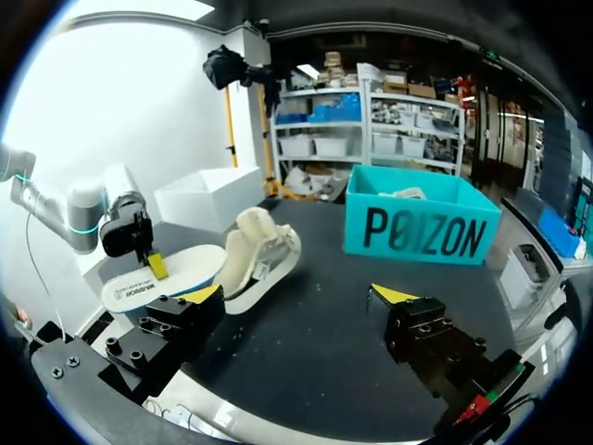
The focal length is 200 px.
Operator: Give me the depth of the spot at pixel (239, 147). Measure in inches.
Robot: 92.4 inches
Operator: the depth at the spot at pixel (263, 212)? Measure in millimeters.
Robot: 380 millimeters
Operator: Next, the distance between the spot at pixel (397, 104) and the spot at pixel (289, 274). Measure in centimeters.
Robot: 234.4 centimeters
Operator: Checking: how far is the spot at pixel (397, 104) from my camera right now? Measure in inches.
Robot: 70.6 inches
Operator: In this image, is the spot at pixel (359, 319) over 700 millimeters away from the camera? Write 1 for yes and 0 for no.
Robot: 0
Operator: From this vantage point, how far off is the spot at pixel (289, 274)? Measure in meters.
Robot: 0.418 meters
